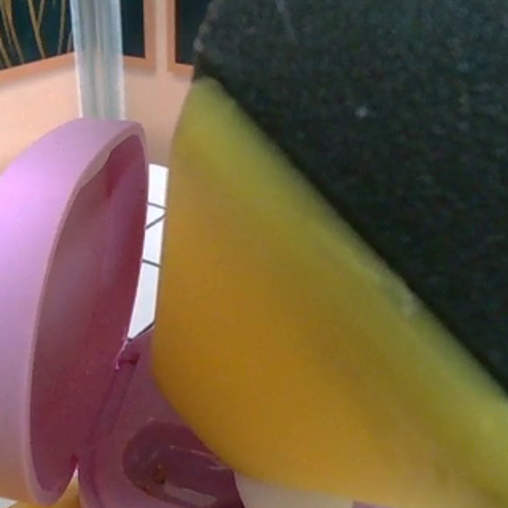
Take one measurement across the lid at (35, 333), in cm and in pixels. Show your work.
Physical span: about 4.5 cm
Edge pixels: (0, 494), (84, 118)
Apparent span = sqrt((84 - 0)^2 + (494 - 118)^2) = 385 px
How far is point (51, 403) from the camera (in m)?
0.082
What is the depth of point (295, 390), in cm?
4.7
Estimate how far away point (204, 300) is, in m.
0.048
